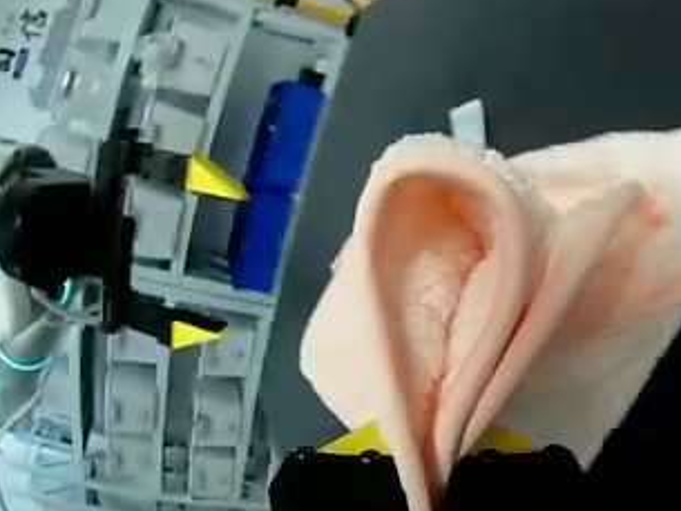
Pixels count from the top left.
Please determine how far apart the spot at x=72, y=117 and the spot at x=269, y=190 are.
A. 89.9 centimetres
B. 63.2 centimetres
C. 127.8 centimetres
A
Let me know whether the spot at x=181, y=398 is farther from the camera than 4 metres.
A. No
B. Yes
A
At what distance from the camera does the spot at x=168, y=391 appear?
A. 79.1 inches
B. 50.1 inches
A
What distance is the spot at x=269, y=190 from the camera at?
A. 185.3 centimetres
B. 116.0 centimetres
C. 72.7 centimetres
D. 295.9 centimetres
A
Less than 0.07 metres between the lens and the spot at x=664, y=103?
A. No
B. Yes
A
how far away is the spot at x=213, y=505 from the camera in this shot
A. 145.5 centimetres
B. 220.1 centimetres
B
